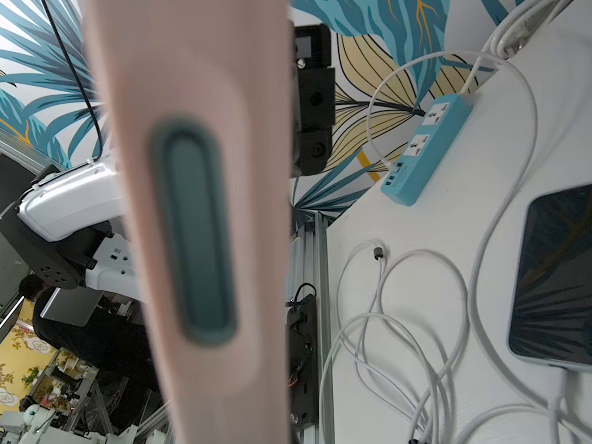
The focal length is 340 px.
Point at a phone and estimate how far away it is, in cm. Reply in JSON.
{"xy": [571, 304], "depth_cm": 26.2}
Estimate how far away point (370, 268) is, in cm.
51.2
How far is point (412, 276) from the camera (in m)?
0.432
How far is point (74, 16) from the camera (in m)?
0.576
